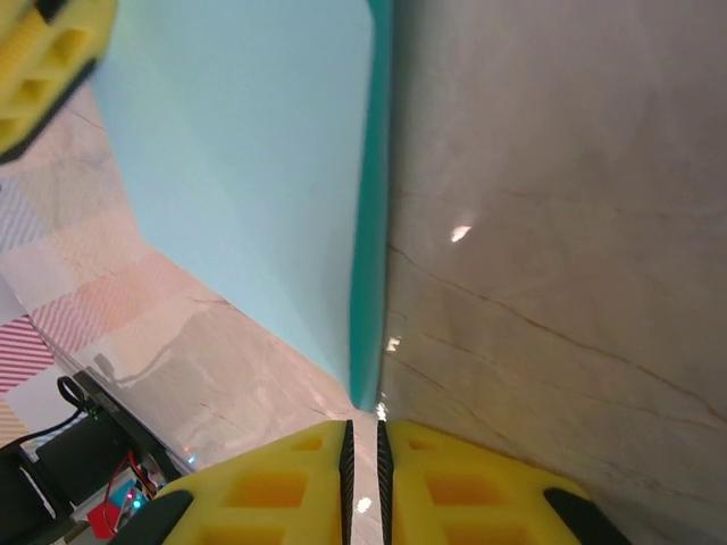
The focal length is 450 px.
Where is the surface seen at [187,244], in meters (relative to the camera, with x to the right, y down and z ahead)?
(-0.045, -0.008, 0.119)

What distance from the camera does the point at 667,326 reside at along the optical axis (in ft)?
0.152

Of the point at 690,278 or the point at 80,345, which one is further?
the point at 80,345

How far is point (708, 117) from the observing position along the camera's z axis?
3.6 cm

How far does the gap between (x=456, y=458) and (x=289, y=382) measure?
59mm

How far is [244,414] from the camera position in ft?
0.528

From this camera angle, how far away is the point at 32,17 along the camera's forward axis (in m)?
0.072

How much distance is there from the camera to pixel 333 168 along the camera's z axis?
0.222 feet

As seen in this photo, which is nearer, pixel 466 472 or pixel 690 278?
pixel 690 278

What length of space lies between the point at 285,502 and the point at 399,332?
3.3 centimetres

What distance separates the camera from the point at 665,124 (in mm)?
38

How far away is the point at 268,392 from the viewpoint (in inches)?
5.26

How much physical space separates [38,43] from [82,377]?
0.474 m

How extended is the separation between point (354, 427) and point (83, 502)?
394 millimetres

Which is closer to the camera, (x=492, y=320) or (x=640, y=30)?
(x=640, y=30)

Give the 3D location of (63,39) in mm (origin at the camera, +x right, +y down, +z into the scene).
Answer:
(-57, -45, 85)

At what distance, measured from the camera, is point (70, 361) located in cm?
50.9
